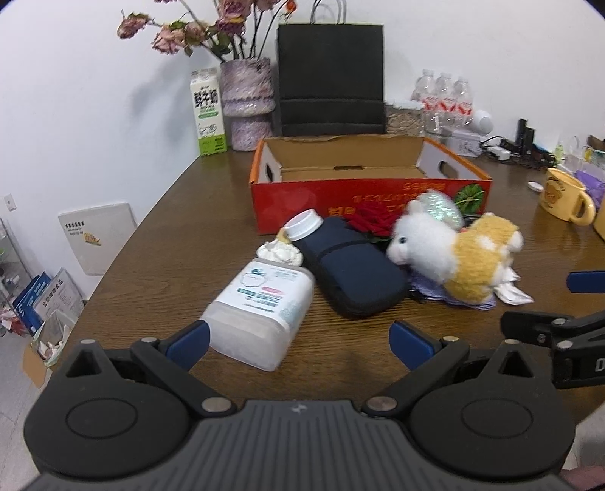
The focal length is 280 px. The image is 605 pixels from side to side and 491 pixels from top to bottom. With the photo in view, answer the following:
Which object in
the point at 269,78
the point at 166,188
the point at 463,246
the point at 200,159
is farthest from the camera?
the point at 166,188

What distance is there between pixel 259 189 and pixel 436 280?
0.696 feet

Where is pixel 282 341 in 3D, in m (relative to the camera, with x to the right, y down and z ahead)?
(-0.013, 0.063, 0.194)

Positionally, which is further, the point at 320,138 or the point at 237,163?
the point at 237,163

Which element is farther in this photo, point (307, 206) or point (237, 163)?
point (237, 163)

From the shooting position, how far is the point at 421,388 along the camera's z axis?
0.065 meters

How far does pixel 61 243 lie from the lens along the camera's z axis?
95.8cm

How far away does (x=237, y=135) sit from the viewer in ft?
2.176

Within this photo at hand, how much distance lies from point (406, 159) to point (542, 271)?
352mm

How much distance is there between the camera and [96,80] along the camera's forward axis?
0.601 meters

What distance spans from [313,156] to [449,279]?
0.379 metres

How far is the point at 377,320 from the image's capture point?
239mm

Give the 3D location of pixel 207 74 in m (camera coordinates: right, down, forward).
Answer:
(-0.235, -0.448, 0.582)

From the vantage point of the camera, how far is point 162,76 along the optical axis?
633 millimetres

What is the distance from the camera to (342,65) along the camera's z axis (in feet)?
1.815

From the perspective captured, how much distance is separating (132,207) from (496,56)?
4.419 ft

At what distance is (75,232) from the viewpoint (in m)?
0.921
